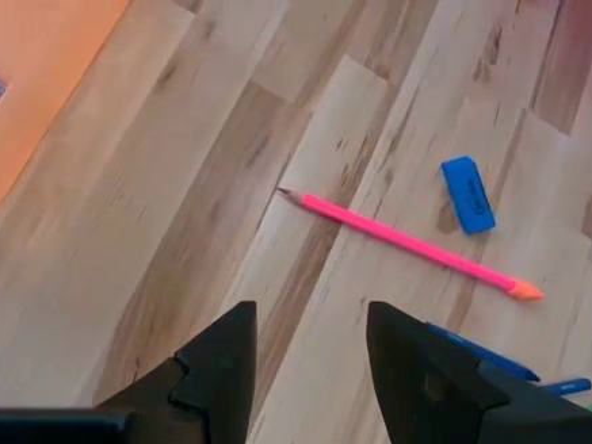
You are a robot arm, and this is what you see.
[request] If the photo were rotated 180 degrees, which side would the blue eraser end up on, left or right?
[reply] left
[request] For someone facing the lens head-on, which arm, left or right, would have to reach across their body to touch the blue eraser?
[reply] right
